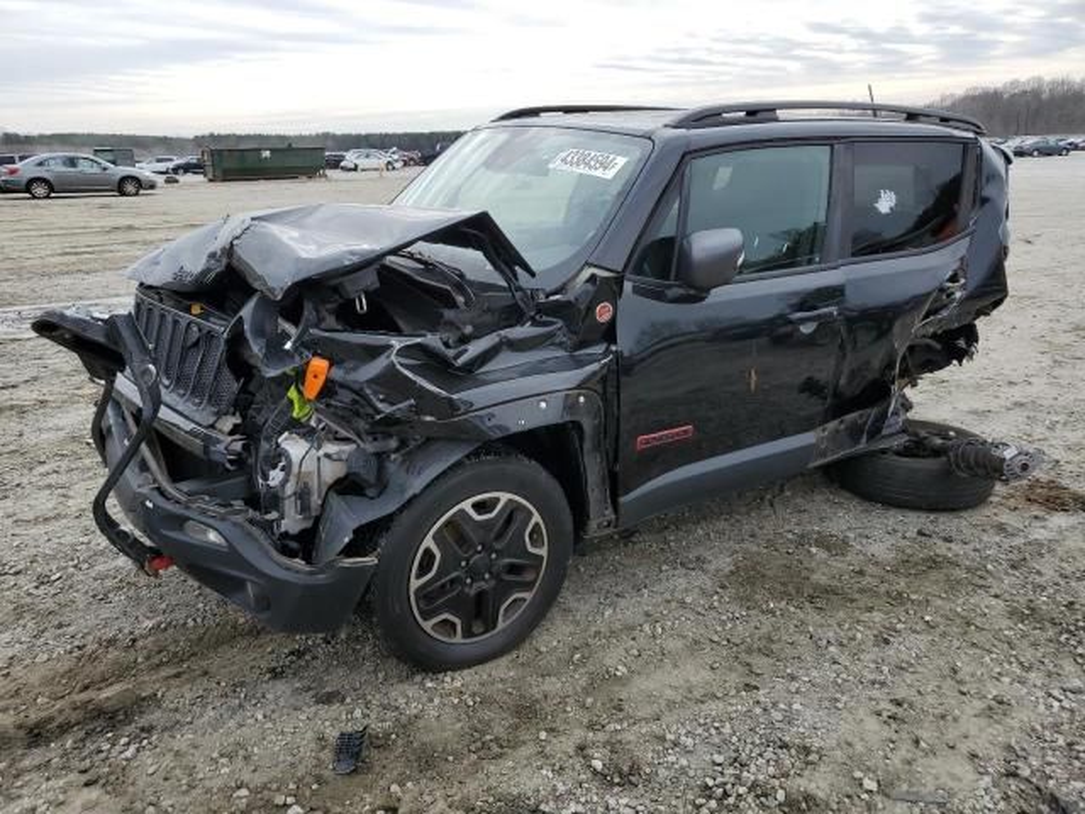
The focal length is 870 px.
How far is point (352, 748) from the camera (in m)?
2.888
